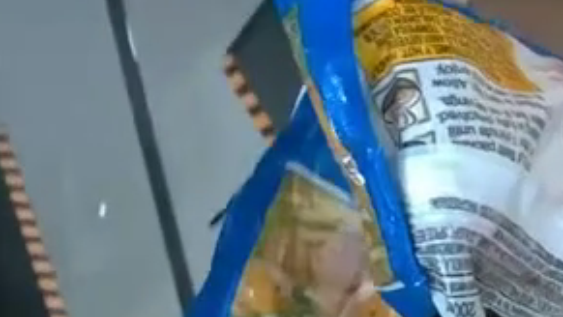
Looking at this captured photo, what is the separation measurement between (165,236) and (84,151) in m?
0.429

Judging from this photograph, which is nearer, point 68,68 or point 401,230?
point 401,230

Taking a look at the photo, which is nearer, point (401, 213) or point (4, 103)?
point (401, 213)

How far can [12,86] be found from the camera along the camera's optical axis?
2.234m

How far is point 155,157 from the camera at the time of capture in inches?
67.69

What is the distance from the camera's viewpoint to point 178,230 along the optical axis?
65.17 inches

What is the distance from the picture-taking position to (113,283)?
1854 mm

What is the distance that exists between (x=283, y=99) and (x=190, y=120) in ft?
1.022

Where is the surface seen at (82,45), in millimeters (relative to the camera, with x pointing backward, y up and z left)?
(-1959, 314, 551)

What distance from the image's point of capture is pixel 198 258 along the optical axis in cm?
160.3

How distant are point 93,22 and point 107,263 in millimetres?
678

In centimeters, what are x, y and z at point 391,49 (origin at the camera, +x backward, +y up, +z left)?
(-10.4, 1.8, -1.8)

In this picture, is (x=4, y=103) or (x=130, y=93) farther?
(x=4, y=103)

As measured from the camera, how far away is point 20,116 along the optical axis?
2206 mm

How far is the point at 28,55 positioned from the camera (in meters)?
2.164

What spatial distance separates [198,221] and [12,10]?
1.089m

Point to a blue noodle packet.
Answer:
[494,200]

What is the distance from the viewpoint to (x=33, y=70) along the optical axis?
2.146m
